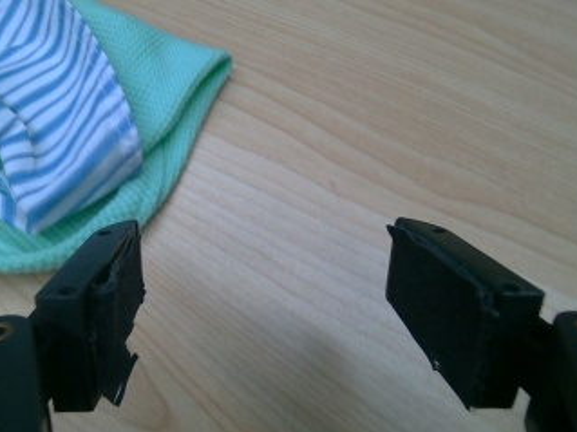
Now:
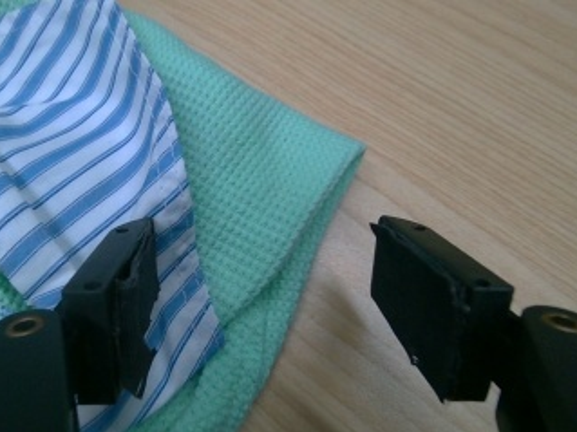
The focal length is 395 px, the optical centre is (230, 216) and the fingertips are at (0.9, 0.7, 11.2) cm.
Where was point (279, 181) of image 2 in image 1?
[169, 74]
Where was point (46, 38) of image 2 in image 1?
[0, 7]
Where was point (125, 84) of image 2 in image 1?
[57, 26]
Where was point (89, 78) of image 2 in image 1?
[33, 28]
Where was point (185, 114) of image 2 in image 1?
[102, 41]
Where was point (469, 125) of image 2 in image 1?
[309, 42]
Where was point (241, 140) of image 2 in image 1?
[140, 51]
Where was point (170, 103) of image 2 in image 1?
[95, 38]
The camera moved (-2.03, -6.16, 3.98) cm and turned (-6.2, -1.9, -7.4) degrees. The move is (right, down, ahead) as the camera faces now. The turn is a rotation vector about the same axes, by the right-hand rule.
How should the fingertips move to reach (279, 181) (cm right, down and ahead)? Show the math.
Match in image 1: (169, 74)
Lens distortion: small
Without the rotation = (169, 74) rotated by (6.2, 1.9, 7.4) degrees = (202, 18)
Shift in y = 18 − 181 = -163 px
Pixels from centre = 18 − 216 = -198 px
Depth = (focal length × move down − pixels from centre × move ahead) ÷ shift = (395 × (-6.16) − (-198) × 3.98) ÷ (-163) = (-2433.2 − (-788.04)) ÷ (-163) = -1645.16 ÷ (-163) = 10.1 cm
Right of the camera = (x − centre x) × depth ÷ focal length = (279 − 230) × 10.1 ÷ 395 = 1.3 cm
Down from the camera = (y − centre y) × depth ÷ focal length = (181 − 216) × 10.1 ÷ 395 = -0.9 cm
Offset = (right, down, depth) − fingertips = (1.3, -0.9, 10.1) − (0.9, 0.7, 11.2) = (0.4, -1.6, -1.1) cm
Between the fingers? no
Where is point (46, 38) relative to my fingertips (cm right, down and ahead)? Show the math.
Match in image 1: (0, 7)
Lens distortion: small
Without the rotation = (0, 7) rotated by (6.2, 1.9, 7.4) degrees = (35, -76)
Shift in y = -76 − 38 = -114 px
Pixels from centre = -76 − 216 = -292 px
Depth = (focal length × move down − pixels from centre × move ahead) ÷ shift = (395 × (-6.16) − (-292) × 3.98) ÷ (-114) = (-2433.2 − (-1162.16)) ÷ (-114) = -1271.04 ÷ (-114) = 11.1 cm
Right of the camera = (x − centre x) × depth ÷ focal length = (46 − 230) × 11.1 ÷ 395 = -5.2 cm
Down from the camera = (y − centre y) × depth ÷ focal length = (38 − 216) × 11.1 ÷ 395 = -5.0 cm
Offset = (right, down, depth) − fingertips = (-5.2, -5.0, 11.1) − (0.9, 0.7, 11.2) = (-6.1, -5.7, -0.1) cm
Between the fingers? no
